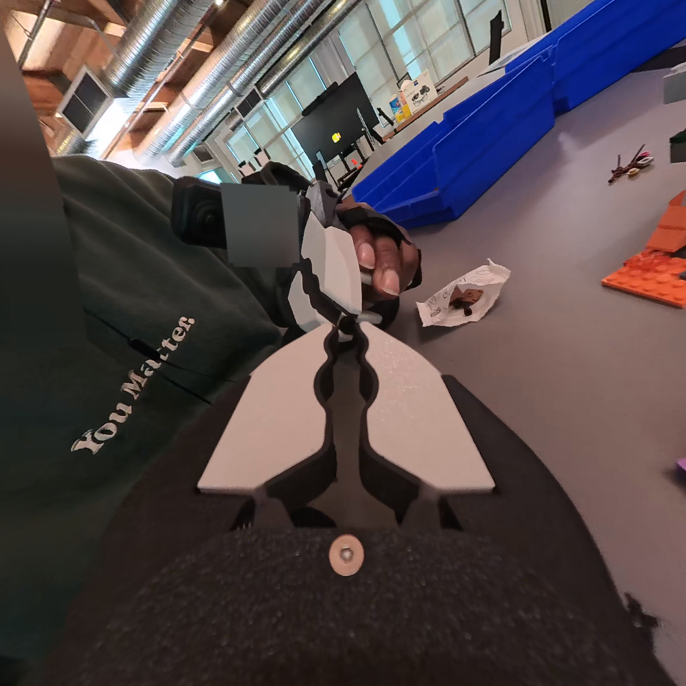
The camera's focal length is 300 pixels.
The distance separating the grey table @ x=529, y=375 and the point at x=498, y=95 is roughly 17.1 inches.
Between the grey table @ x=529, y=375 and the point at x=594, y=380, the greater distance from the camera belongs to the grey table @ x=529, y=375.
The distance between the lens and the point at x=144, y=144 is 189.5 inches.
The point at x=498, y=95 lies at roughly 16.0 inches from the camera.
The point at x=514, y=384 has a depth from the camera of 7.2 inches.
